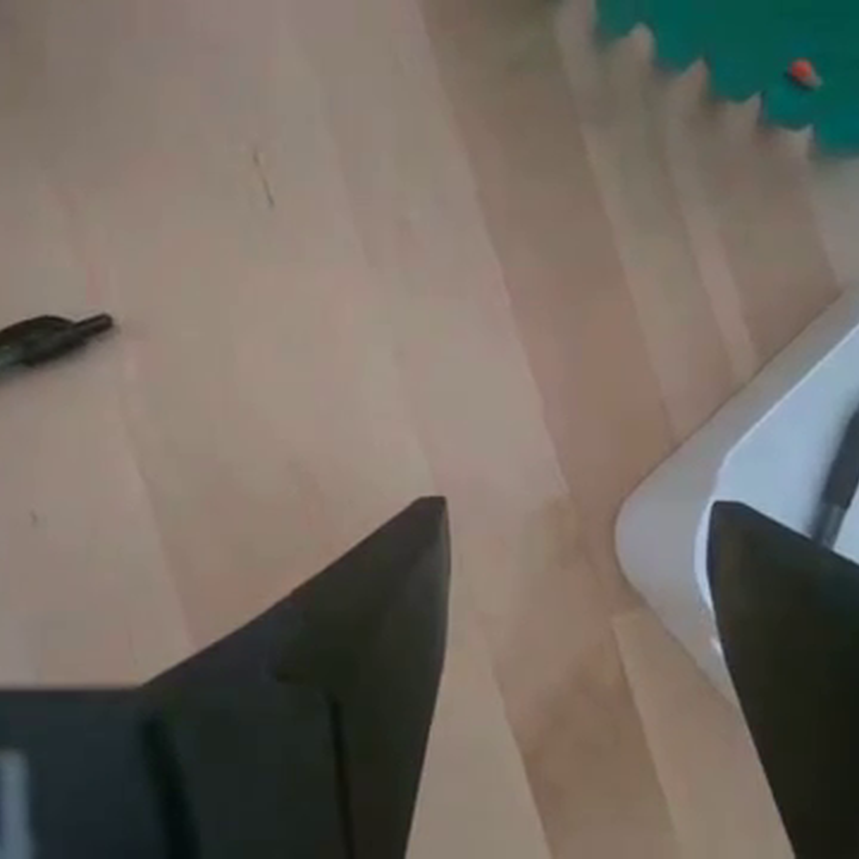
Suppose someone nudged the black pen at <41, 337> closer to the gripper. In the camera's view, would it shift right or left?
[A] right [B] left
A
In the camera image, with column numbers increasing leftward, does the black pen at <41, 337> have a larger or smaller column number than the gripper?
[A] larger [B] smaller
A
